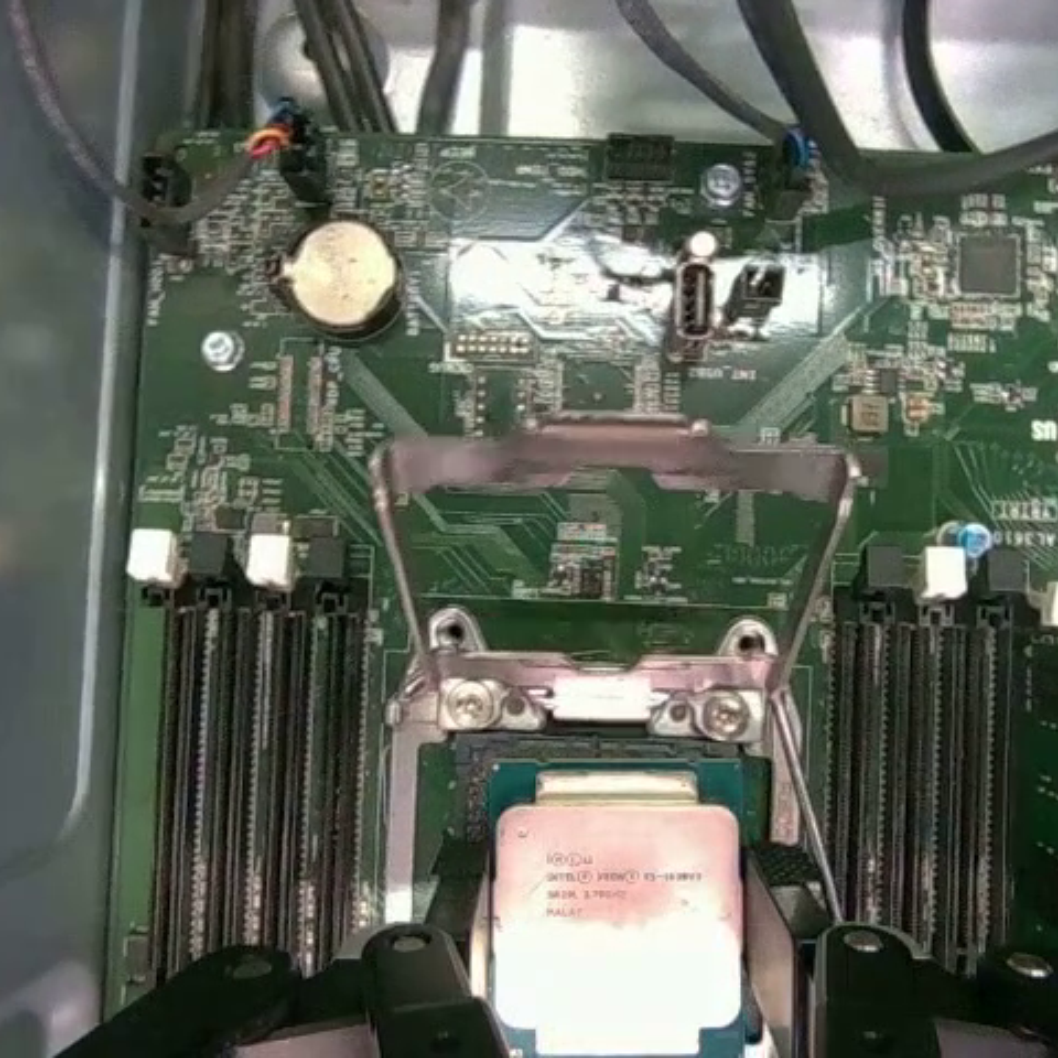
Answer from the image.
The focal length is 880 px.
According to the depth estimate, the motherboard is 17 centimeters from the camera.
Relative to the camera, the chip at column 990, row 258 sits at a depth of 17 centimeters.
